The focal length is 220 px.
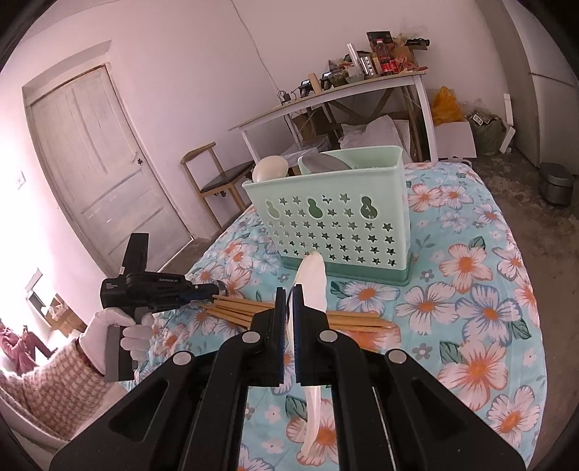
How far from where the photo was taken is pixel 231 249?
40.6 centimetres

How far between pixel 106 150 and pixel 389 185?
195.7 centimetres

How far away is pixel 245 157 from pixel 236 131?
279mm

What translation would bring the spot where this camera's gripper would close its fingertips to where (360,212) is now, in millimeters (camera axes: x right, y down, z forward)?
(68, -62, 70)

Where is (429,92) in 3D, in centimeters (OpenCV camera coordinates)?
(126.7, -129.9, 134.6)

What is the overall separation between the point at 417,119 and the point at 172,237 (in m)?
2.247

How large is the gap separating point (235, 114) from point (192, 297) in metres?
2.095

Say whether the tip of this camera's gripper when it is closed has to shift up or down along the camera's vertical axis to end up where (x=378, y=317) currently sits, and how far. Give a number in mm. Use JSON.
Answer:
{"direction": "down", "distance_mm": 42}

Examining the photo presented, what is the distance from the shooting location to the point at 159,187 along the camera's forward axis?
1641 millimetres

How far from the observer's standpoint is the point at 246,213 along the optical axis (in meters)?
0.569

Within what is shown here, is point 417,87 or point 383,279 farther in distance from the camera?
point 417,87

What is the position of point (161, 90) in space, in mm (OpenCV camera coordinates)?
(-1062, -1268, 1351)

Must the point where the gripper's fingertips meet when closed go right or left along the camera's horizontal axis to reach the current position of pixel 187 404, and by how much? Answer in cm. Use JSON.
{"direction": "left", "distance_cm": 3.2}

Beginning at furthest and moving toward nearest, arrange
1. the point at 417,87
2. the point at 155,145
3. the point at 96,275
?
the point at 155,145 > the point at 96,275 > the point at 417,87

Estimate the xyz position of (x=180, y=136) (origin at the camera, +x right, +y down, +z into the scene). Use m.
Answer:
(-0.883, -0.857, 1.559)

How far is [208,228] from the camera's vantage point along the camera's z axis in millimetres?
1814

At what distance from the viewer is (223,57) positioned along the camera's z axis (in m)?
1.683

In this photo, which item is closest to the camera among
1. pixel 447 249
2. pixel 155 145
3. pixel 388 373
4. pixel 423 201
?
pixel 388 373

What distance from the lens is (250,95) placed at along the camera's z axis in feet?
6.547

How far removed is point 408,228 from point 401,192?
2.47 inches

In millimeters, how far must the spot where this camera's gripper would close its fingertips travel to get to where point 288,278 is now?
177

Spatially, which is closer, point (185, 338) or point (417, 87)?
point (185, 338)

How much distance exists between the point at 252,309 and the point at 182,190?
166.9 centimetres

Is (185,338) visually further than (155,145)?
No

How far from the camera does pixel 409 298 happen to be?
20.4 centimetres

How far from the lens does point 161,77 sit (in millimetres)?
1310

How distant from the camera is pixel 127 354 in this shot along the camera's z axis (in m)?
0.196
